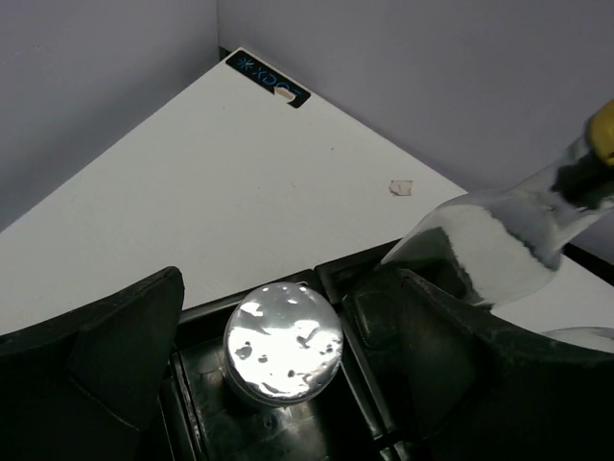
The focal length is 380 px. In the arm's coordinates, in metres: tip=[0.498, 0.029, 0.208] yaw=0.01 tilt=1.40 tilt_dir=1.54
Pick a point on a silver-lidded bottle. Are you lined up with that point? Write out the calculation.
Silver-lidded bottle: pixel (282, 341)
Spot straight below the gripper: (270, 308)
Error right in the image ≈ 0.006 m
Error up in the image ≈ -0.015 m
Image right, in the arm's axes = (cos(yaw), sin(yaw)) = (cos(0.01), sin(0.01)) = (1.000, 0.010)
Image up, in the arm's axes = (-sin(yaw), cos(yaw)) = (-0.010, 1.000)
Move = error right × image right + error up × image up = 0.006 × (1.000, 0.010) + (-0.015) × (-0.010, 1.000) = (0.006, -0.015) m
Target = tip + move = (0.498, 0.029) + (0.006, -0.015) = (0.504, 0.014) m
Distance to move = √(0.006² + (-0.015)²) = 0.016 m
Lined up (within 0.02 m)? 0.016 < 0.02, so yes
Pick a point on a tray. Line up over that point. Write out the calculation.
Tray: pixel (331, 269)
Spot straight below the gripper: (270, 308)
Error right in the image ≈ 0.054 m
Error up in the image ≈ 0.055 m
Image right, in the arm's axes = (cos(yaw), sin(yaw)) = (cos(0.01), sin(0.01)) = (1.000, 0.010)
Image up, in the arm's axes = (-sin(yaw), cos(yaw)) = (-0.010, 1.000)
Move = error right × image right + error up × image up = 0.054 × (1.000, 0.010) + 0.055 × (-0.010, 1.000) = (0.053, 0.056) m
Target = tip + move = (0.498, 0.029) + (0.053, 0.056) = (0.551, 0.085) m
Distance to move = √(0.053² + 0.056²) = 0.077 m
Lined up before moving (within 0.02 m)? 0.077 ≥ 0.02, so no
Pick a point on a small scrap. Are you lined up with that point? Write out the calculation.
Small scrap: pixel (400, 187)
Spot straight below the gripper: (270, 308)
Error right in the image ≈ 0.161 m
Error up in the image ≈ 0.195 m
Image right, in the arm's axes = (cos(yaw), sin(yaw)) = (cos(0.01), sin(0.01)) = (1.000, 0.010)
Image up, in the arm's axes = (-sin(yaw), cos(yaw)) = (-0.010, 1.000)
Move = error right × image right + error up × image up = 0.161 × (1.000, 0.010) + 0.195 × (-0.010, 1.000) = (0.159, 0.197) m
Target = tip + move = (0.498, 0.029) + (0.159, 0.197) = (0.657, 0.226) m
Distance to move = √(0.159² + 0.197²) = 0.253 m
Lined up (within 0.02 m)? 0.253 ≥ 0.02, so no
